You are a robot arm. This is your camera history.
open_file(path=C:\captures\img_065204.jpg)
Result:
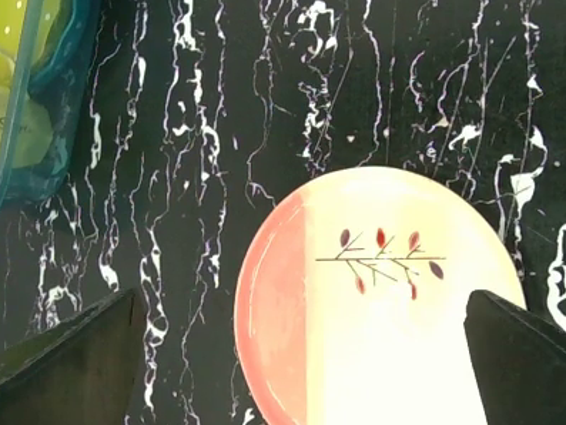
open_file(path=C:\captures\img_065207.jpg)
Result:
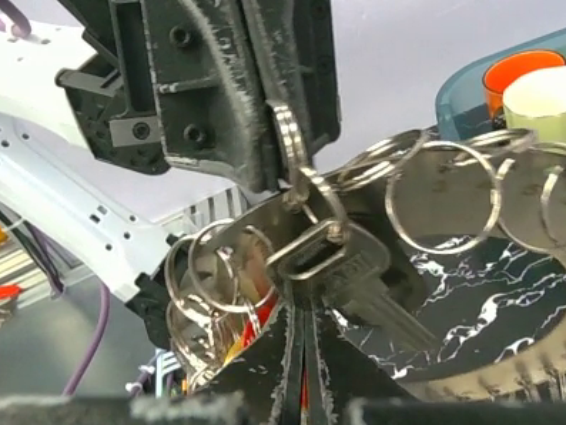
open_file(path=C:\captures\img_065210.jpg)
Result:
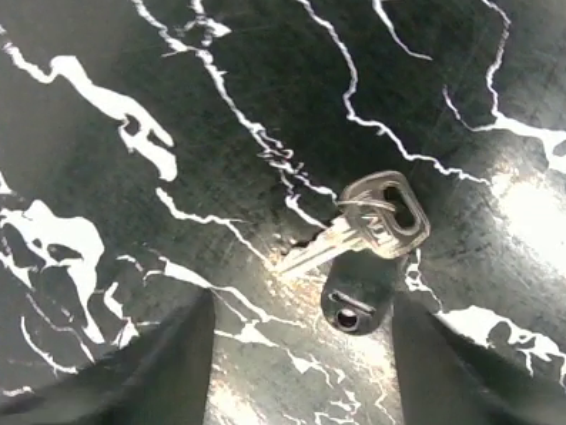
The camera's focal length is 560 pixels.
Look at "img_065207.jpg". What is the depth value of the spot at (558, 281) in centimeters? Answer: roughly 49.0 cm
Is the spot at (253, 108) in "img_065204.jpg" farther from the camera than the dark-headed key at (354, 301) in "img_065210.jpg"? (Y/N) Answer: Y
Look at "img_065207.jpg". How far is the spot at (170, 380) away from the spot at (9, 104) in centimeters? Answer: roughly 34.9 cm
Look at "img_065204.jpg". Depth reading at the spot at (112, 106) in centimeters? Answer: roughly 53.5 cm
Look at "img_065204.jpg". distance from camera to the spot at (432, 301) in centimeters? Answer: roughly 34.5 cm
